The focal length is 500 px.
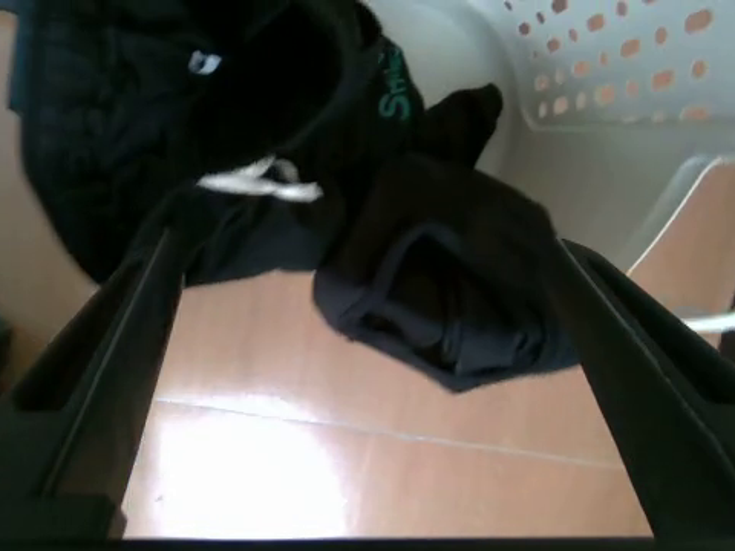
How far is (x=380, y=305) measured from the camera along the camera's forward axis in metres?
0.34

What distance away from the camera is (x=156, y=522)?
66.9 cm

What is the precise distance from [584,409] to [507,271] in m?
0.48

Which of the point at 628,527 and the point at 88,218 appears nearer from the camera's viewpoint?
the point at 88,218

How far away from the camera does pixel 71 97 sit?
0.913ft

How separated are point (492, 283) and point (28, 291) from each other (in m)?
0.60

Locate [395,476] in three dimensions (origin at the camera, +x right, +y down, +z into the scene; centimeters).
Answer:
(4.1, 28.8, 71.7)

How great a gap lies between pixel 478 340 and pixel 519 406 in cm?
44.3

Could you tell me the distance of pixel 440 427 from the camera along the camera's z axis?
2.356 feet

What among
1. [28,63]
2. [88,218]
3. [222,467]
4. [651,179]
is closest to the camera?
[28,63]

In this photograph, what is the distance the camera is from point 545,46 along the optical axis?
1.856 ft

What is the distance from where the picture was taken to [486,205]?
0.41 m

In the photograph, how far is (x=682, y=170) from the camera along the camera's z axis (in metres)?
0.40

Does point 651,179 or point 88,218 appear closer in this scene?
point 88,218

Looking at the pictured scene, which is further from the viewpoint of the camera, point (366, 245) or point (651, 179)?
point (651, 179)

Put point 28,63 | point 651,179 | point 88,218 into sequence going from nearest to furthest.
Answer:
point 28,63
point 88,218
point 651,179

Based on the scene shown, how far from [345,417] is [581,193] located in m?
0.41

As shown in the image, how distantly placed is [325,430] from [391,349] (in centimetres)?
32.0

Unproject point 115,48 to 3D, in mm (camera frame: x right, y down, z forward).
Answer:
(-144, -130, 273)

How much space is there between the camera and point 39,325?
62.7 centimetres

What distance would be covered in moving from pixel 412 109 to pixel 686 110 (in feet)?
0.91

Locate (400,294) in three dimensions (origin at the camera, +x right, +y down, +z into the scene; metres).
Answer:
(0.022, 0.013, 0.342)

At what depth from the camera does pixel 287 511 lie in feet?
2.28
